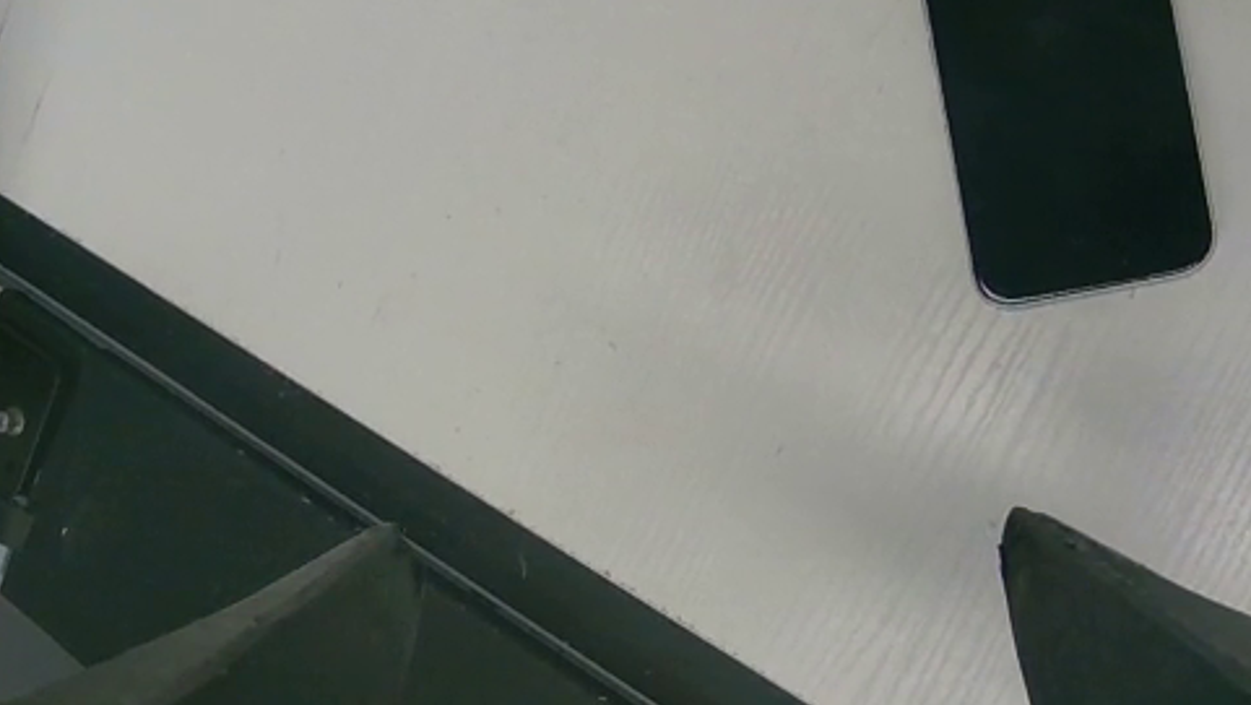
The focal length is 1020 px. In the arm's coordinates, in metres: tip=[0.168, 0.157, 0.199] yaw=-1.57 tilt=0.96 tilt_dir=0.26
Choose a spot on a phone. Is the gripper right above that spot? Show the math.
Phone: pixel (1059, 48)
Going straight down, the gripper lands at: (918, 486)
Error right in the image ~ 0.045 m
Error up in the image ~ 0.133 m
Image right, in the arm's axes = (cos(yaw), sin(yaw)) = (cos(-1.57), sin(-1.57)) = (0.001, -1.000)
Image up, in the arm's axes = (-sin(yaw), cos(yaw)) = (1.000, 0.001)
Move = error right * image right + error up * image up = 0.045 * (0.001, -1.000) + 0.133 * (1.000, 0.001) = (0.133, -0.045) m
New position = tip + move = (0.168, 0.157) + (0.133, -0.045) = (0.301, 0.112) m
Distance to move = sqrt(0.133**2 + (-0.045)**2) = 0.140 m
Lined up (within 0.02 m)? 0.140 >= 0.02, so no
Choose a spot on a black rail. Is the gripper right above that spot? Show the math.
Black rail: pixel (274, 482)
Going straight down, the gripper lands at: (918, 486)
Error right in the image ~ -0.263 m
Error up in the image ~ -0.002 m
Image right, in the arm's axes = (cos(yaw), sin(yaw)) = (cos(-1.57), sin(-1.57)) = (0.001, -1.000)
Image up, in the arm's axes = (-sin(yaw), cos(yaw)) = (1.000, 0.001)
Move = error right * image right + error up * image up = -0.263 * (0.001, -1.000) + (-0.002) * (1.000, 0.001) = (-0.002, 0.263) m
New position = tip + move = (0.168, 0.157) + (-0.002, 0.263) = (0.166, 0.420) m
Distance to move = sqrt((-0.002)**2 + 0.263**2) = 0.263 m
Lined up (within 0.02 m)? 0.263 >= 0.02, so no
